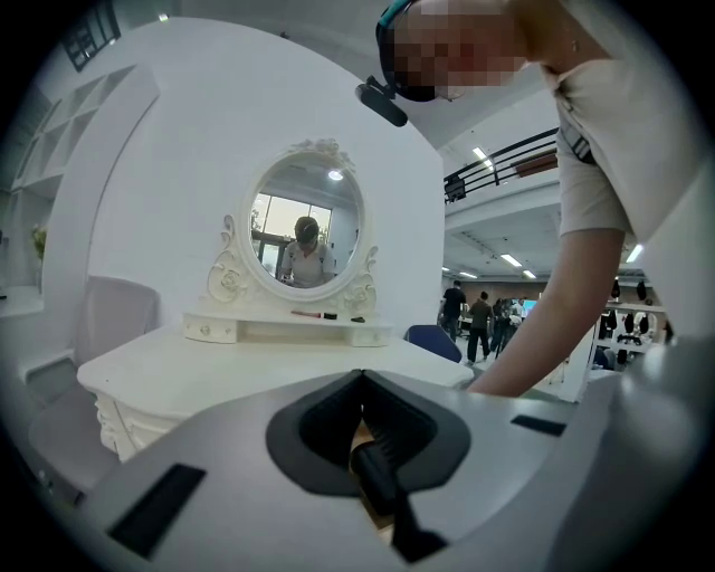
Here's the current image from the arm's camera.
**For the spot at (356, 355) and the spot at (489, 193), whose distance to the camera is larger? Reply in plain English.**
The spot at (489, 193), it's more distant.

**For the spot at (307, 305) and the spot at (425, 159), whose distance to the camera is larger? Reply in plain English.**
The spot at (425, 159), it's more distant.

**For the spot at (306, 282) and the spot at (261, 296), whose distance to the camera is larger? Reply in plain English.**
The spot at (306, 282), it's more distant.

